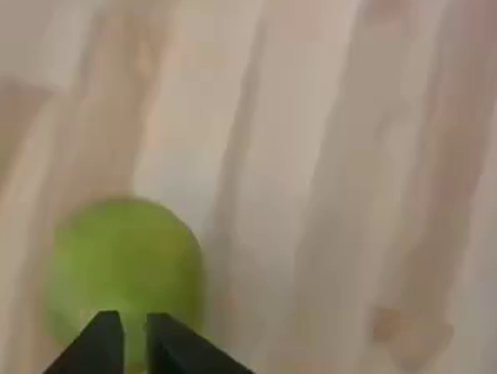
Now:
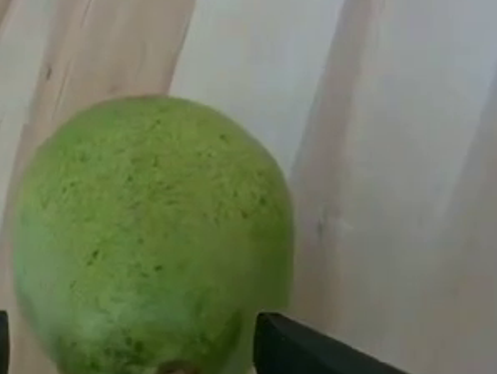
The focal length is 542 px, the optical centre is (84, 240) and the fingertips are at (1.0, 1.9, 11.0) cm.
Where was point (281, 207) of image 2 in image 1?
[195, 260]
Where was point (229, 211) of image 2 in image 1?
[168, 263]
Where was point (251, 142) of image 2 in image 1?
[180, 222]
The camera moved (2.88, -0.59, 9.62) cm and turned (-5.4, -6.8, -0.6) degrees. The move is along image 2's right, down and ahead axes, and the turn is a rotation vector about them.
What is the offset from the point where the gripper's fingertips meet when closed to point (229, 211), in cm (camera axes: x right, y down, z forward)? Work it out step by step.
Same point in image 1: (168, 263)
Lens distortion: small
Without the rotation = (168, 263) rotated by (5.4, 6.8, 0.6) degrees = (236, 213)
Parallax in x = 236 - 229 = 7 px, too small to triangulate
Estimated depth ~ 10.6 cm
Right of the camera = (x - centre x) * depth / focal length = (229 - 84) * 10.6 / 542 = 2.8 cm
Down from the camera = (y - centre y) * depth / focal length = (211 - 240) * 10.6 / 542 = -0.6 cm
From the fingertips = (right, down, depth) - fingertips = (2.8, -0.6, 10.6) - (1.0, 1.9, 11.0) = (1.8, -2.5, -0.4) cm
Between the fingers? no
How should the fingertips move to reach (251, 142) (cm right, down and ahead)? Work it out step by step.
Same point in image 1: (180, 222)
Lens distortion: small
Without the rotation = (180, 222) rotated by (5.4, 6.8, 0.6) degrees = (250, 171)
Parallax in y = 171 - 142 = 29 px
Pixels from centre = 171 - 240 = -69 px
Depth = (focal length * move down - pixels from centre * move ahead) / parallax = (542 * (-0.59) - (-69) * 9.62) / 29 = (-319.78 - (-663.78)) / 29 = 344 / 29 = 11.9 cm
Right of the camera = (x - centre x) * depth / focal length = (251 - 84) * 11.9 / 542 = 3.7 cm
Down from the camera = (y - centre y) * depth / focal length = (142 - 240) * 11.9 / 542 = -2.2 cm
From the fingertips = (right, down, depth) - fingertips = (3.7, -2.2, 11.9) - (1.0, 1.9, 11.0) = (2.7, -4.1, 0.9) cm
Between the fingers? no
